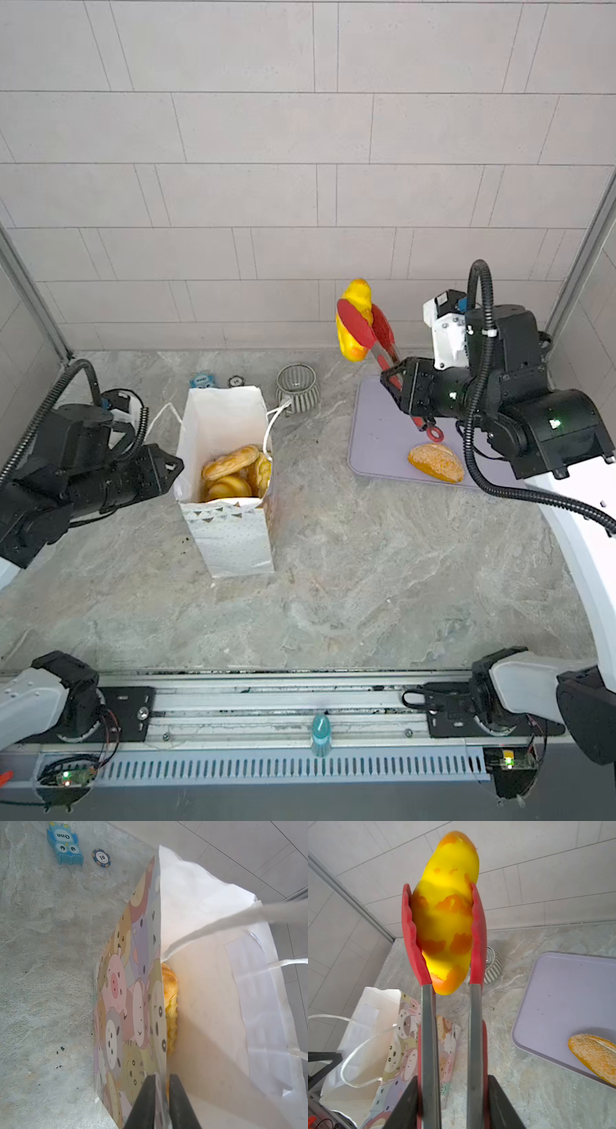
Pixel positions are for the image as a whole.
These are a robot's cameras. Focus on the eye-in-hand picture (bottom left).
<question>Along the approach direction, how far is the poker chip at (101, 857) past the fingertips in cm?</question>
<answer>39.9</answer>
<question>which way to nudge the arm for the poker chip at (101, 857), left or right</question>
<answer>left</answer>
<question>tool tip to the blue owl block at (65, 843), in tool frame
(in cm)</question>
<answer>left by 19.1, up by 16.1 and forward by 35.6</answer>
